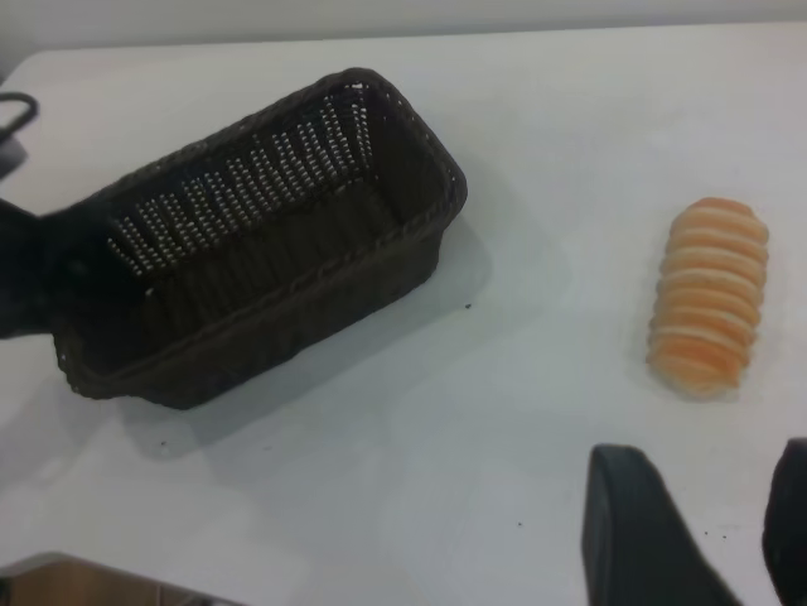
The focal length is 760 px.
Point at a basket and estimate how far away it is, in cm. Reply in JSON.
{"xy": [429, 152], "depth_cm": 51.6}
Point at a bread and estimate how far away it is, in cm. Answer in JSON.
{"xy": [709, 297], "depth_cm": 47.7}
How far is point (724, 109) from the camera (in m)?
0.62
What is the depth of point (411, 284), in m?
0.58
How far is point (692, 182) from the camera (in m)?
0.59
